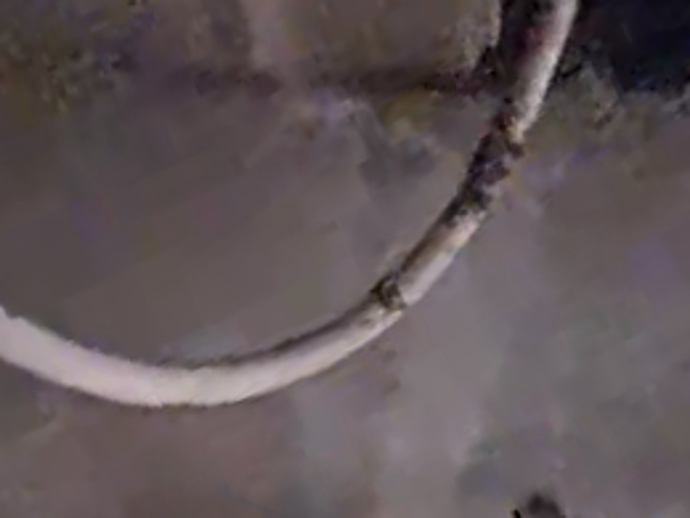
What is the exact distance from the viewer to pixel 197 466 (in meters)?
0.806

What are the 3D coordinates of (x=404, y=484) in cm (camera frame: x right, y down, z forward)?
(3.0, 11.3, 80.2)

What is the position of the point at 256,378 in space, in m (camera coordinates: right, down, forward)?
(-0.021, 0.029, 0.387)

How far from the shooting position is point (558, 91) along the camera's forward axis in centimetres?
45.6

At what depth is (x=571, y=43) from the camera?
445 millimetres

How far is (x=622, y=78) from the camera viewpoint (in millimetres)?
458

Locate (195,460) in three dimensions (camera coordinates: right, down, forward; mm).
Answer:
(-75, 101, 805)

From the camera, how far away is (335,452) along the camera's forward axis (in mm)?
796

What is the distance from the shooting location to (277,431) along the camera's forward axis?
80.0 centimetres

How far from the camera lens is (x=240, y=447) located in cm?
80.2

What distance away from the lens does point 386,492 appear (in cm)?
80.2

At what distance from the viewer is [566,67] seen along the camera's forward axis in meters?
0.449
